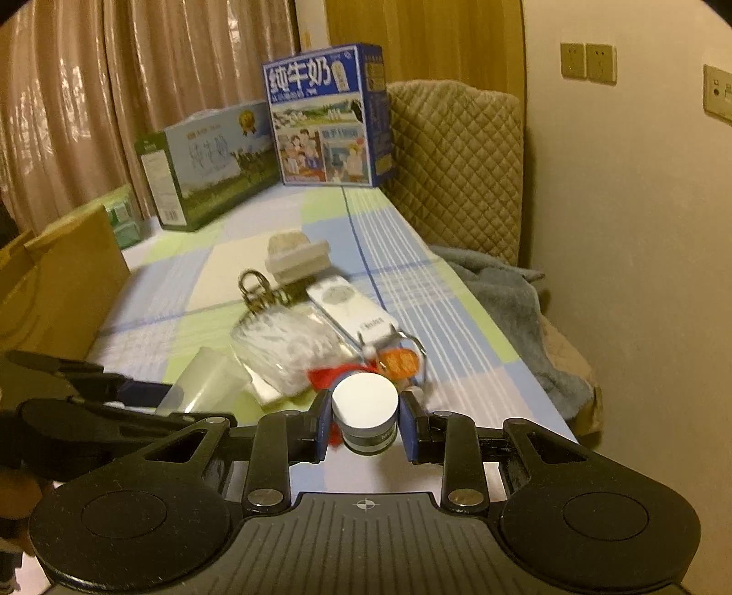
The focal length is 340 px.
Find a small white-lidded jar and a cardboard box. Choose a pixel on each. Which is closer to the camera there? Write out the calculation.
Small white-lidded jar: at (364, 399), depth ≈ 12.7 cm
Cardboard box: at (326, 98), depth ≈ 53.0 cm
Compare the depths: 12.7 < 53.0
Answer: small white-lidded jar
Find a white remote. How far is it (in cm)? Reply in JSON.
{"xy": [362, 321], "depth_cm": 29.6}
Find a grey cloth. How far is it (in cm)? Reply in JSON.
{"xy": [502, 288], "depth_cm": 69.3}
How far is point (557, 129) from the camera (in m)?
0.646
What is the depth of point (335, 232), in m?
0.481
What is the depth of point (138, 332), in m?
0.345
